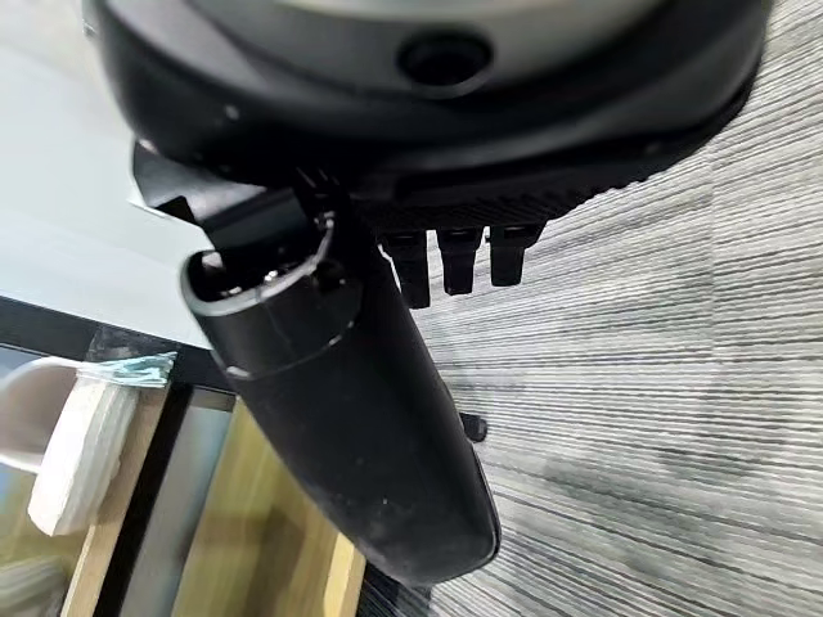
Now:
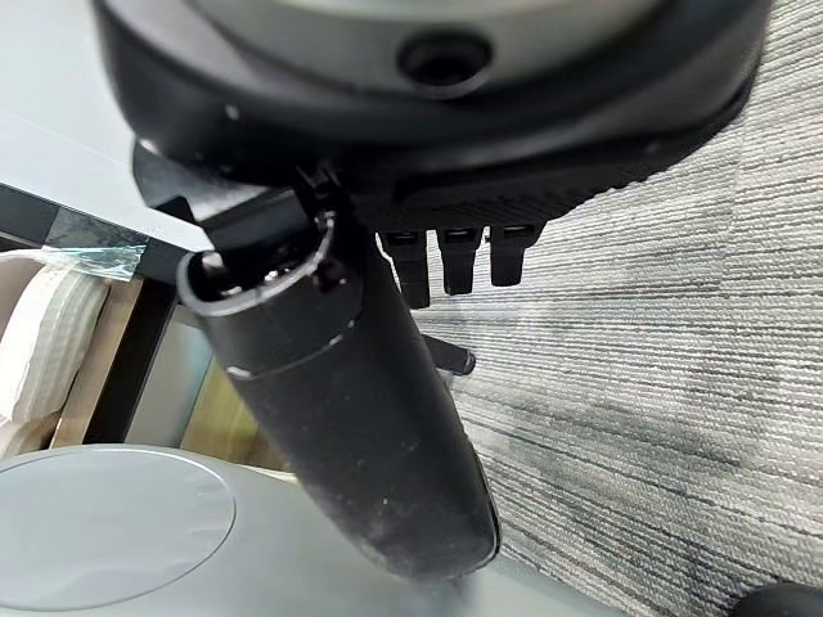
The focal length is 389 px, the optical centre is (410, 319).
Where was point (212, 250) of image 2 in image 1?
on the gripper
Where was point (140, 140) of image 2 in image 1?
on the gripper
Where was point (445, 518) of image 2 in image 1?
on the gripper
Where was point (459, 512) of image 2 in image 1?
on the gripper
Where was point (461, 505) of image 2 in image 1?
on the gripper
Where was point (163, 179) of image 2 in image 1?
on the gripper
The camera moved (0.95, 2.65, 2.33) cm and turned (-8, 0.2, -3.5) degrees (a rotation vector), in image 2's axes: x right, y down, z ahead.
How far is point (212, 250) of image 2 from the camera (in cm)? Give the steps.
Same point in image 1: it moves with the camera, so can't triangulate
Depth ≈ 6.2 cm
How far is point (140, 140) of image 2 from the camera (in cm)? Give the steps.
Same point in image 1: it moves with the camera, so can't triangulate
Depth ≈ 5.4 cm
